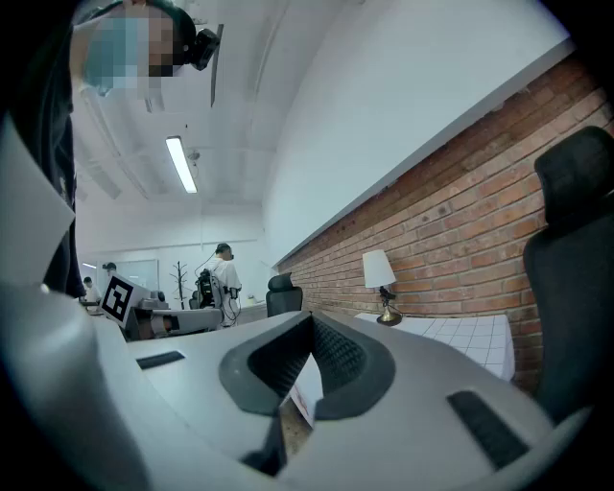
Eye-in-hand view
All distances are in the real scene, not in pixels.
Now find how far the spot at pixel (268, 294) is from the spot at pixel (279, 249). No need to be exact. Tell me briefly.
It's about 0.9 m.

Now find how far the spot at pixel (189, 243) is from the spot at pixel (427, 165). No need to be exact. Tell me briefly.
It's about 4.0 m.

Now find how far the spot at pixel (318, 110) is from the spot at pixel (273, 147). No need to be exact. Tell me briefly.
It's about 1.4 m.

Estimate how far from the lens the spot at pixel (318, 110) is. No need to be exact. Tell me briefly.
It's about 1.0 m away.

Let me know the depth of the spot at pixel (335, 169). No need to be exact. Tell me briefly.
That's 0.9 m.

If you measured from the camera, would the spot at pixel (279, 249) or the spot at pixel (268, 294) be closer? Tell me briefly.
The spot at pixel (268, 294) is closer.

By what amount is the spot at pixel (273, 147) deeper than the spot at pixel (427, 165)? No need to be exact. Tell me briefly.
Just about 1.6 m.

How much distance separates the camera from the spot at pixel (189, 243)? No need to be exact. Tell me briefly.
Estimated at 2.8 m.

